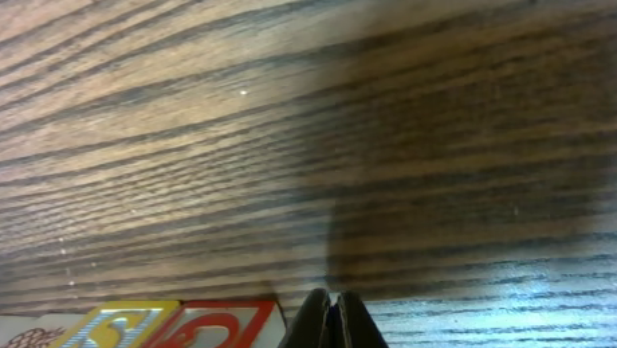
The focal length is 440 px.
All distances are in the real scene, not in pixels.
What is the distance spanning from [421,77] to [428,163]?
1.7 cm

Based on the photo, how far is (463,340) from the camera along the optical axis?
9.8cm

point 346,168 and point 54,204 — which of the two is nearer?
point 346,168

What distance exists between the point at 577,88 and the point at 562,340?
54mm

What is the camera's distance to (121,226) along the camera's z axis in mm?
122

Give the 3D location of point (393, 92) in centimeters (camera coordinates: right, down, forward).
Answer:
(1.7, -1.6, 8.4)

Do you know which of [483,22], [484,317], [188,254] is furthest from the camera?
[188,254]

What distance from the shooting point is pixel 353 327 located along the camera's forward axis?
7.4 centimetres

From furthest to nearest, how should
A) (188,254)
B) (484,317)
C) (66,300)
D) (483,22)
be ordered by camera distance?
(66,300), (188,254), (484,317), (483,22)

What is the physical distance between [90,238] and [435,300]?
96mm

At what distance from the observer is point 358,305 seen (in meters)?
0.084

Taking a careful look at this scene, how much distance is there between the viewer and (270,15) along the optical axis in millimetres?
87

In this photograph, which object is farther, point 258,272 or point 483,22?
point 258,272

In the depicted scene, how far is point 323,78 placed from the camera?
87mm

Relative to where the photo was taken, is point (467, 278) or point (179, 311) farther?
point (179, 311)

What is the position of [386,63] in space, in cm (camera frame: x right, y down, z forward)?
(1.5, -2.1, 8.2)

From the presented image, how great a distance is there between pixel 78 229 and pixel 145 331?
0.037 m

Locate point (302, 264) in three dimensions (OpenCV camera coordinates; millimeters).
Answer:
(-1, 21, 106)

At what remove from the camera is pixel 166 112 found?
10.3cm

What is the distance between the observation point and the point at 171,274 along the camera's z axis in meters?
0.122

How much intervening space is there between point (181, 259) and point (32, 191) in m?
0.050

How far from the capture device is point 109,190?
11.8 centimetres

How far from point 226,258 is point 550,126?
8.0cm
